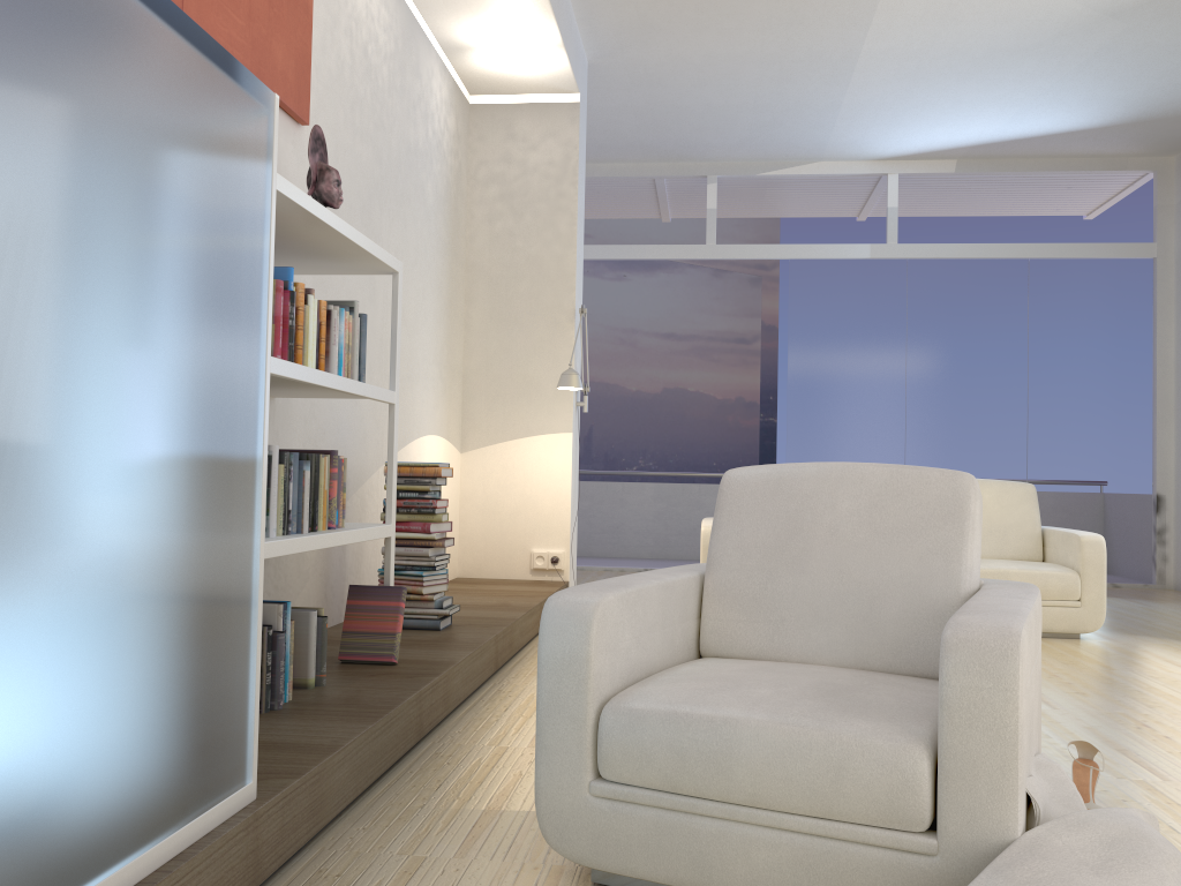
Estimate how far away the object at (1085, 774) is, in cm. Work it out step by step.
Edge pixels: (1082, 740), (1092, 808)
Actual span: about 17.4 cm
Span in pixels = sqrt((1092 - 1082)^2 + (808 - 740)^2) = 69 px
Focal length: about 1020 px
Depth = focal length * actual span / span in pixels = 1020 * 17.4 / 69 = 257.2 cm
